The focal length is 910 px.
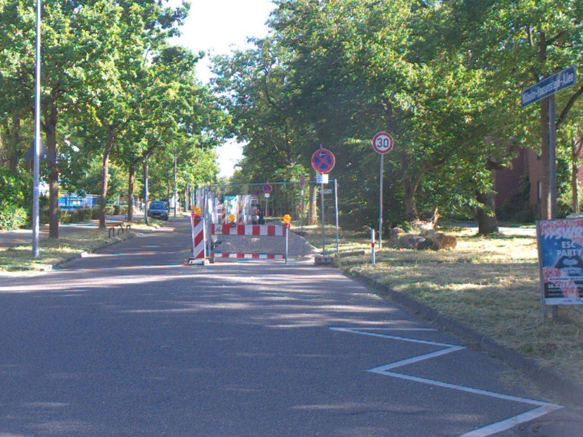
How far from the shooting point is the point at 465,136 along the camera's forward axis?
31690mm

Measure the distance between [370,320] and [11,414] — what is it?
20.7ft

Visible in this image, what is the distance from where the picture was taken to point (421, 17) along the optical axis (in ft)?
105

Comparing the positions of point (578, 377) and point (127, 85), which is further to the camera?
point (127, 85)

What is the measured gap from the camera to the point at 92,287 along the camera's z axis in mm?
17469

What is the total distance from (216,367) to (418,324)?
162 inches

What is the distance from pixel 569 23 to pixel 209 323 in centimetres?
1974

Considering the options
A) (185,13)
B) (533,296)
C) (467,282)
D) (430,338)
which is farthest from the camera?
(185,13)

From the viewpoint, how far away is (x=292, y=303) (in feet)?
46.6

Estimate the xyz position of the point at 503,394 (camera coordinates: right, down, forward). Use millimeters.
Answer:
(1736, 1380, 7667)

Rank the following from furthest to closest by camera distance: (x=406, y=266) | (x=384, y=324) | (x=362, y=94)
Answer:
(x=362, y=94), (x=406, y=266), (x=384, y=324)

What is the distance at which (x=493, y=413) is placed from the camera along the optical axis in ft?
22.9

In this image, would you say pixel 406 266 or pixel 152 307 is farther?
pixel 406 266

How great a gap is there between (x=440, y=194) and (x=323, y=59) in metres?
7.41

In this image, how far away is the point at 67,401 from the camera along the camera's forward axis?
23.5 ft

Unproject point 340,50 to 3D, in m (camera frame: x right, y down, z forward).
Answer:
(1.78, -5.88, 33.54)

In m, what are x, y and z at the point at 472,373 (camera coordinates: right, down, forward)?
(1.66, 1.36, 8.57)

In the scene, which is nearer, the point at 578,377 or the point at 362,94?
the point at 578,377

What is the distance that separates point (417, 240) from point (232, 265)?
20.3 ft

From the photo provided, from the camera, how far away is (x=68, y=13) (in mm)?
32191

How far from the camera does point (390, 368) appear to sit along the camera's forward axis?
29.0 ft

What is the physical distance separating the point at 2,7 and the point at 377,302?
20373 mm

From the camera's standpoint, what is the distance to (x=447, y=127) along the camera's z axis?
33583mm
